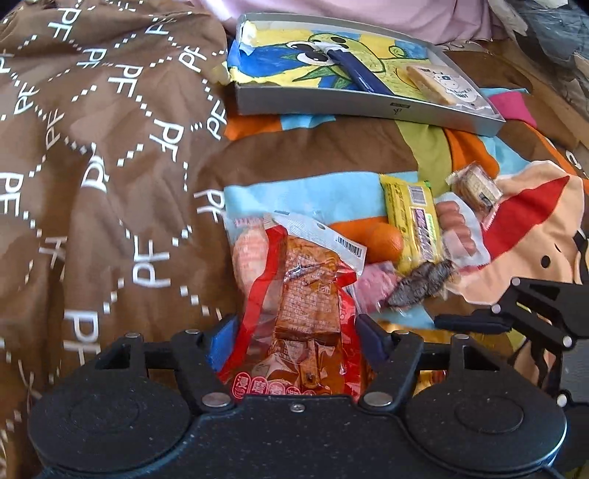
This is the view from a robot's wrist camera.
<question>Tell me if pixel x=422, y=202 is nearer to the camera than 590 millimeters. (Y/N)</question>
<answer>Y</answer>
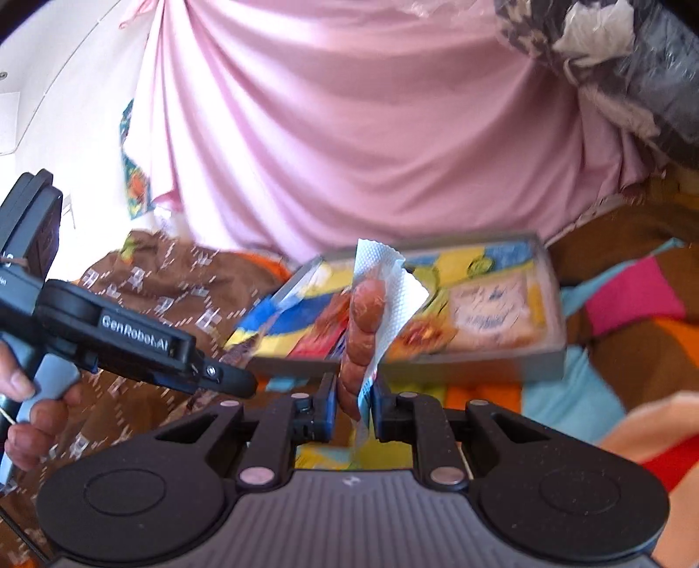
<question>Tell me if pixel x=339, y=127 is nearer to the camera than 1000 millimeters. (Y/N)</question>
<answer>Y</answer>
